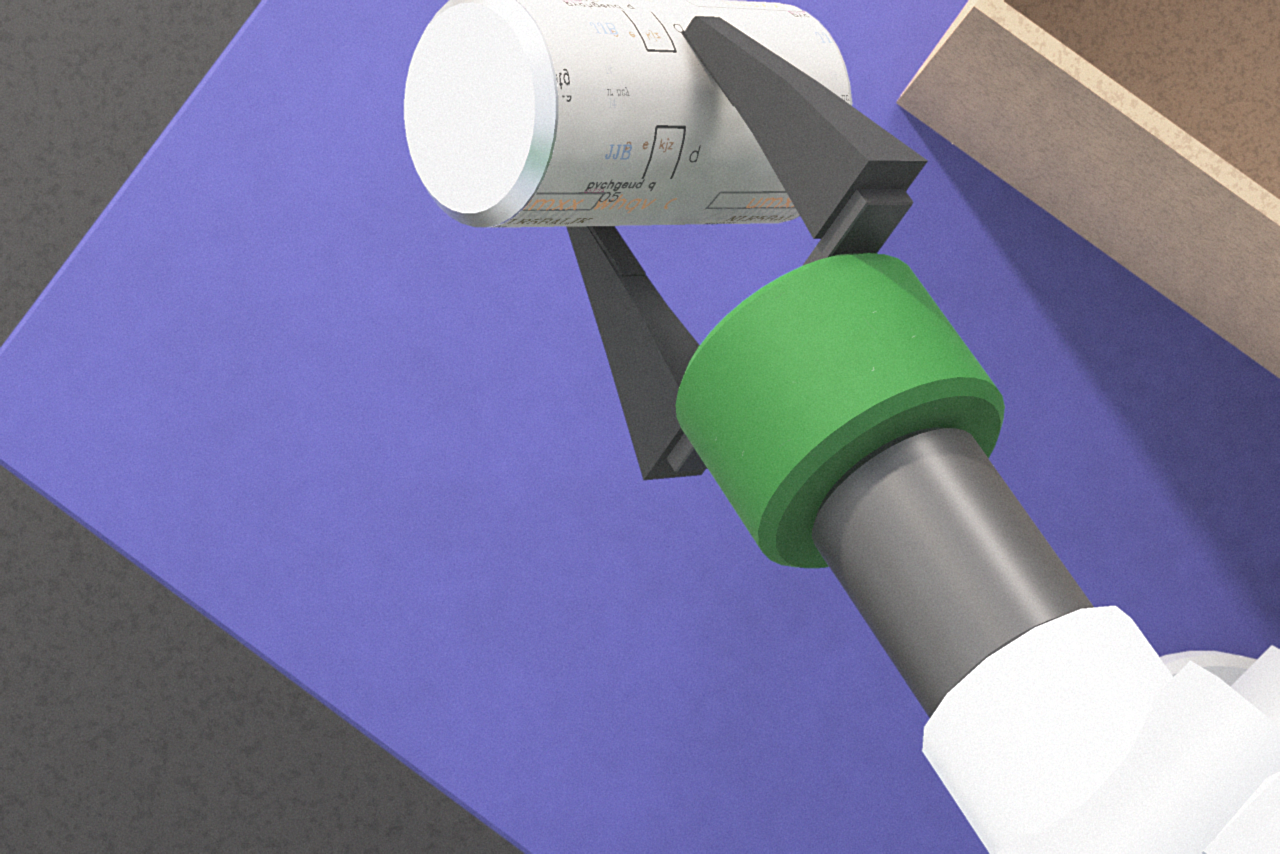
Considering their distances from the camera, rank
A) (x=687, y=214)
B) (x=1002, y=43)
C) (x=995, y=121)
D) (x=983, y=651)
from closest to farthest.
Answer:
(x=983, y=651), (x=687, y=214), (x=1002, y=43), (x=995, y=121)

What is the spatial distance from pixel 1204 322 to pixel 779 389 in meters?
0.391

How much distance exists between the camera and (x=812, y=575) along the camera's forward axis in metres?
1.130

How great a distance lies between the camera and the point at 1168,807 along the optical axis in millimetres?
709

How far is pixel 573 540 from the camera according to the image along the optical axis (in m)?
1.128

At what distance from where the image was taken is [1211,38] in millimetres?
1136

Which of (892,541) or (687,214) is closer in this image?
(892,541)

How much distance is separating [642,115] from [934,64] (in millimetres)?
223

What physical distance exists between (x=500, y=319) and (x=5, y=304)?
868mm

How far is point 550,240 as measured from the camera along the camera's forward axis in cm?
113.1

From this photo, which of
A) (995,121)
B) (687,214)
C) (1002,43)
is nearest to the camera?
(687,214)

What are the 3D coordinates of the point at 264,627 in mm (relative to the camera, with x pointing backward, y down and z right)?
(-1125, 75, -140)

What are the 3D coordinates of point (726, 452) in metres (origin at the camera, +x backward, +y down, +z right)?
(-0.799, 0.007, 0.023)

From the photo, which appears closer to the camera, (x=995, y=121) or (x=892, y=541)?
(x=892, y=541)

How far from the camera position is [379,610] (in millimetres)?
1126

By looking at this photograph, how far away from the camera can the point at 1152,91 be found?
3.722 feet

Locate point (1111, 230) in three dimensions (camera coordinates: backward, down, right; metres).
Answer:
(-1.089, -0.071, 0.170)

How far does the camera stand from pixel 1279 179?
44.68 inches

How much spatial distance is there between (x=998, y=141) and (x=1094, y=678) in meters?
0.375

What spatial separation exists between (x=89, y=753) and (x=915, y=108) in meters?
0.972

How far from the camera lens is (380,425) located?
112.8cm

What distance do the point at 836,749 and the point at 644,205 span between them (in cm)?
33.8
